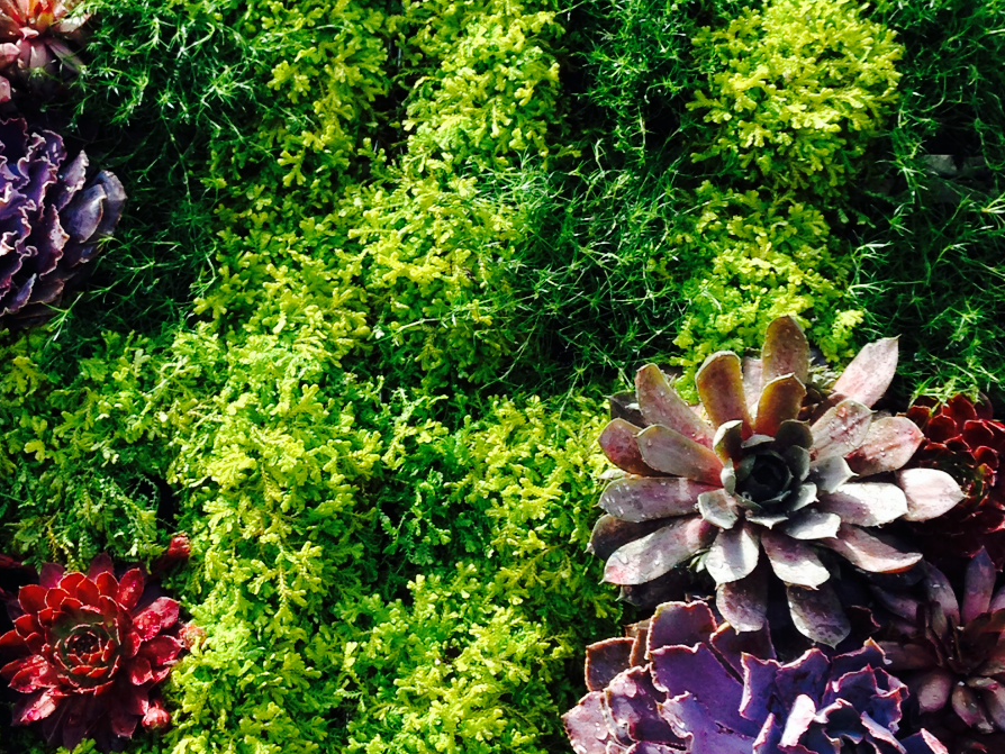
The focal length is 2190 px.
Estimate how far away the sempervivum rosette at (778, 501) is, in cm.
99.1
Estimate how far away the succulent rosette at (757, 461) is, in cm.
99.1
